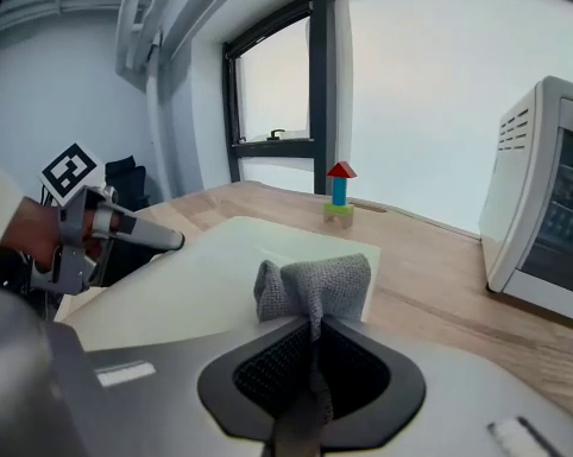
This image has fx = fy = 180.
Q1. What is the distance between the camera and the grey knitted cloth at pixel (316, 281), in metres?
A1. 0.100

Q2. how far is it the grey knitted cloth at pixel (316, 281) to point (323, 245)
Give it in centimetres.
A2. 10.9

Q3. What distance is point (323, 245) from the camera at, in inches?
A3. 8.1

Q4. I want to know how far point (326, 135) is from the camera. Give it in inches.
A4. 29.7

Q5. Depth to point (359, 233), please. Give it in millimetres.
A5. 338

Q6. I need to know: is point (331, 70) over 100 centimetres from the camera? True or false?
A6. false

